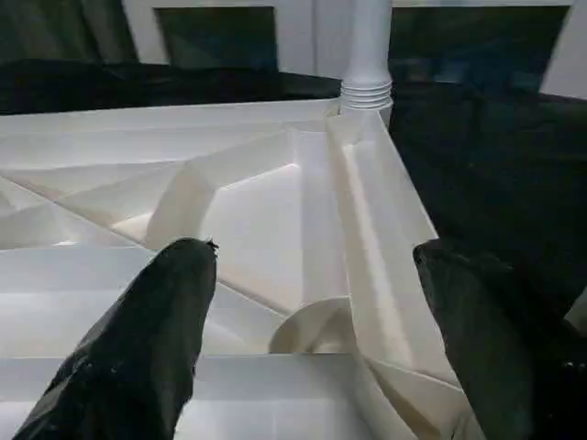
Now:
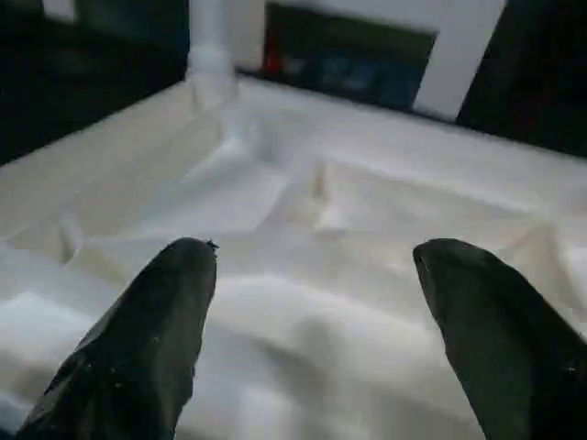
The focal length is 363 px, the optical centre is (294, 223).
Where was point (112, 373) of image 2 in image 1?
on the gripper
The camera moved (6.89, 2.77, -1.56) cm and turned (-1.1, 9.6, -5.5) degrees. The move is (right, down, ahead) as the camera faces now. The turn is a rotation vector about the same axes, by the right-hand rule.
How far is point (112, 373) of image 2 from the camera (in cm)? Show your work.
In image 1: it moves with the camera, so can't triangulate
Depth: about 6.0 cm
